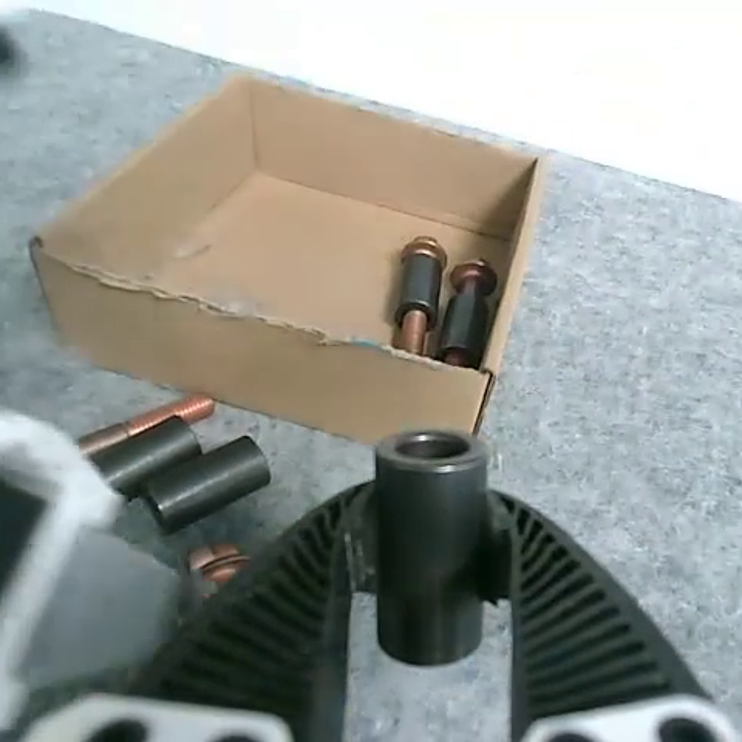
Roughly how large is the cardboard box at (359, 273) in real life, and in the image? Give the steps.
True span ≈ 14.9 cm
Opposite edges: (85, 196), (512, 317)
Apparent span = √((512 − 85)² + (317 − 196)²) = 444 px
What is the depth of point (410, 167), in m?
0.34
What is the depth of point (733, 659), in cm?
21.5
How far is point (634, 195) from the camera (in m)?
0.42
